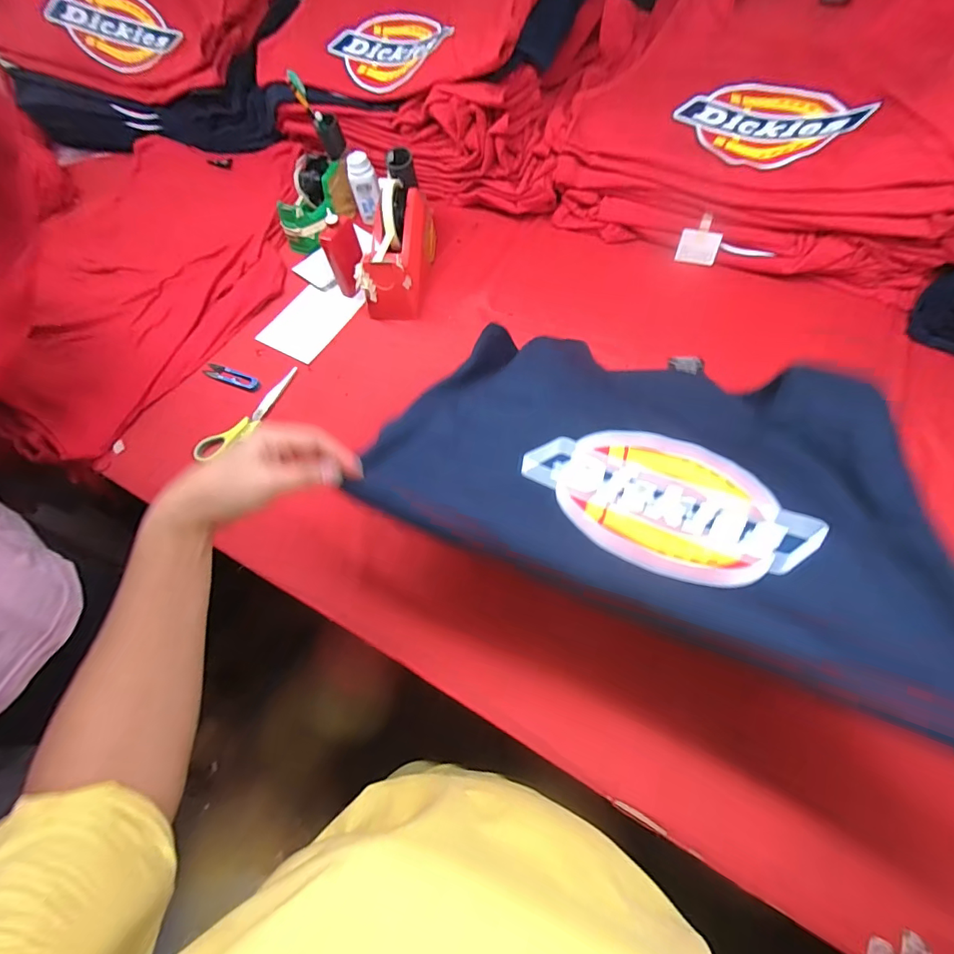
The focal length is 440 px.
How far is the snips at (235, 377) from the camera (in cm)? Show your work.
Edge pixels: (205, 367), (260, 387)
Physical size ≈ 8.5 cm
Apparent size = √((260 − 205)² + (387 − 367)²) = 59 px
Depth = focal length × physical size / apparent size = 440 × 8.5 / 59 = 63.4 cm
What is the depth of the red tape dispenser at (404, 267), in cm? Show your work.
Edge pixels: (416, 187), (380, 319)
Physical size ≈ 20.3 cm
Apparent size = √((416 − 380)² + (319 − 187)²) = 137 px
Depth = focal length × physical size / apparent size = 440 × 20.3 / 137 = 65.2 cm
